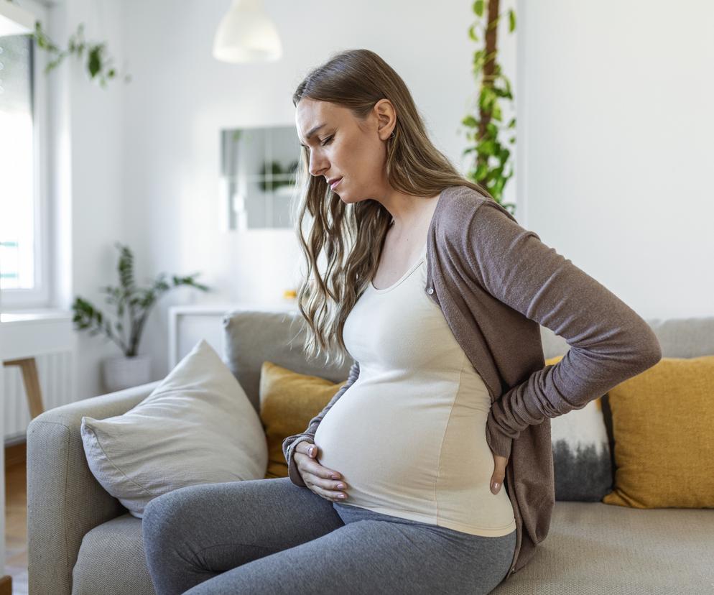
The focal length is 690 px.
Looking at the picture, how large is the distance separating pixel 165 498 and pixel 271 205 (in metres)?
3.49

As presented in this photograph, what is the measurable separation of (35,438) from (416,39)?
3526mm

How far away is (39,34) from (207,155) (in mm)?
1192

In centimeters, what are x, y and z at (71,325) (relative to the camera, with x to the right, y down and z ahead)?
(-145, 14, 351)

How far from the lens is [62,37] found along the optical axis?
4.12 m

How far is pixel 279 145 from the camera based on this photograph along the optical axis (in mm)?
4488

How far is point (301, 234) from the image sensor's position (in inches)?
57.4

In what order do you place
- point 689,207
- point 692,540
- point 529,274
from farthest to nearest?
point 689,207, point 692,540, point 529,274

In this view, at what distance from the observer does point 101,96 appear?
14.6ft

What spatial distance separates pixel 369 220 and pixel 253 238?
325 cm

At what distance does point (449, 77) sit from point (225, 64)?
4.87 ft

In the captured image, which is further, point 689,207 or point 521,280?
point 689,207

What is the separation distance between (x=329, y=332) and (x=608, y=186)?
3.57 feet

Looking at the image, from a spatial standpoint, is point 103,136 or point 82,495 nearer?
point 82,495

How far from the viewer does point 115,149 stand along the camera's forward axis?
464 centimetres

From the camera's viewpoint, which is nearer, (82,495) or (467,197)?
(467,197)

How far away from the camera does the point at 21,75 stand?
3896 millimetres

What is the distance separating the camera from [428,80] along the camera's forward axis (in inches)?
167

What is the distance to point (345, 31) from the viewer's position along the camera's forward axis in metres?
4.35

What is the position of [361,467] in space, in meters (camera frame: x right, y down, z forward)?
(0.01, 0.28, 1.13)

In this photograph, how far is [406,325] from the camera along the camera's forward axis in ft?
3.63

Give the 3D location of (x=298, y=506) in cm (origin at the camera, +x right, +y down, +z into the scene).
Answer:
(-10, 37, 122)

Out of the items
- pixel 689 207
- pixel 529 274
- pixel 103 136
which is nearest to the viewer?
pixel 529 274
